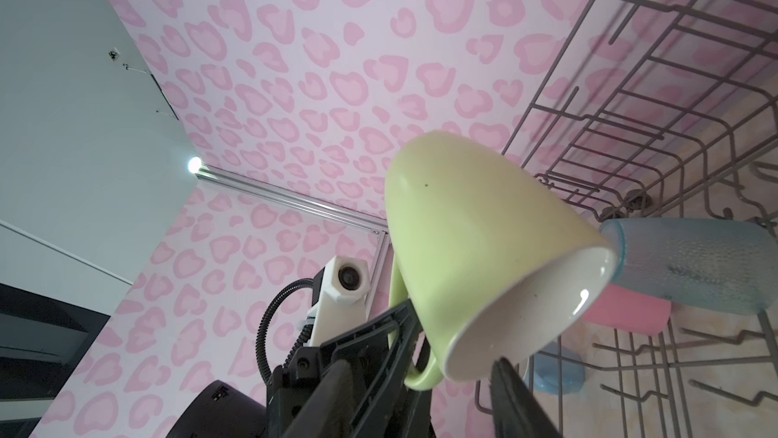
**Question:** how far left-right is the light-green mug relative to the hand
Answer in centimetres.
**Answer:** right by 2.9 centimetres

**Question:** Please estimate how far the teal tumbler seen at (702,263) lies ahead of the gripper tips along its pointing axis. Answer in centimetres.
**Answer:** roughly 13.7 centimetres

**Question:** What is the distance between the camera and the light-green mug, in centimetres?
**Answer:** roughly 9.6 centimetres

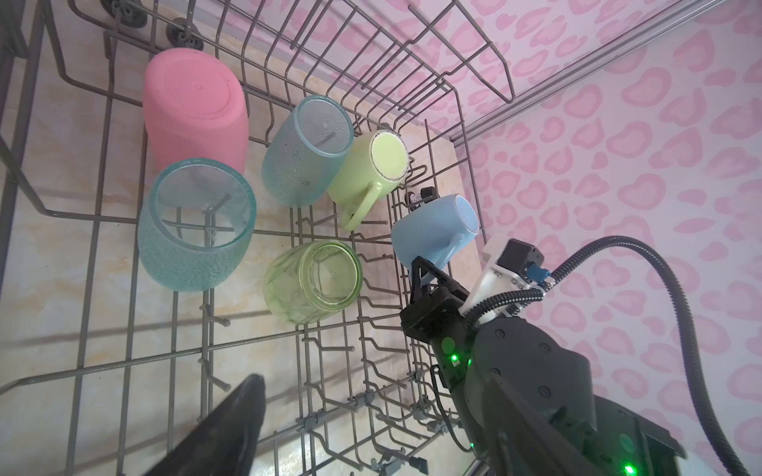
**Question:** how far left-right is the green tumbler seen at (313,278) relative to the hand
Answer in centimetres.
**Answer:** left by 4.8 centimetres

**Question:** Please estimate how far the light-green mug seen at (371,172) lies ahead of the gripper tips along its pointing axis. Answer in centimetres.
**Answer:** roughly 23.4 centimetres

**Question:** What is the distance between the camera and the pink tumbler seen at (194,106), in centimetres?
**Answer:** roughly 18.1 centimetres

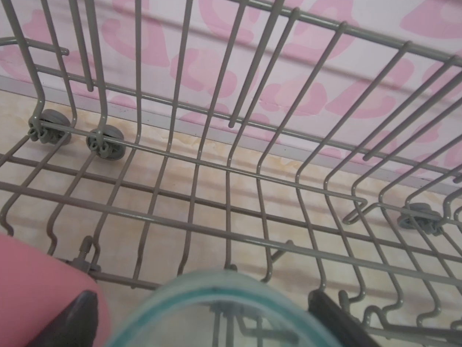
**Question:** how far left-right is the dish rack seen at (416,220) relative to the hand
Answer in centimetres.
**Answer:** right by 22.8 centimetres

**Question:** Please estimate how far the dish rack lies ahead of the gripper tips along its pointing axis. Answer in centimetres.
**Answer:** roughly 14.0 centimetres

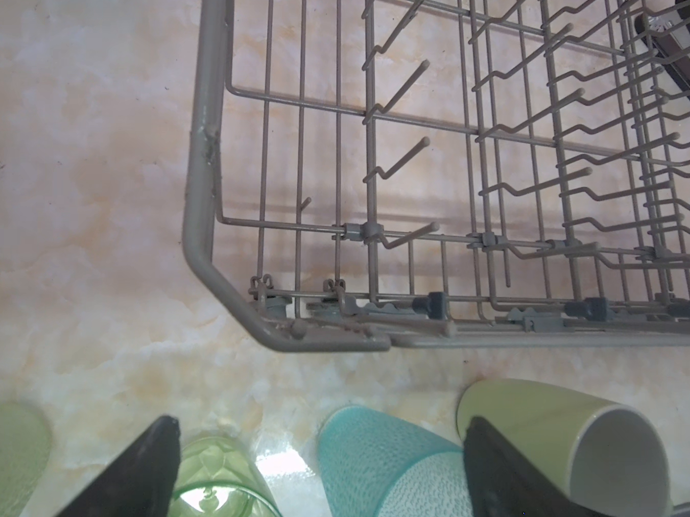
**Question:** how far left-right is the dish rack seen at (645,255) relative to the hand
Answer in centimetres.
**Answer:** right by 31.1 centimetres

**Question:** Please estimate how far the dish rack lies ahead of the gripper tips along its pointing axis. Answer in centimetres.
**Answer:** roughly 21.5 centimetres

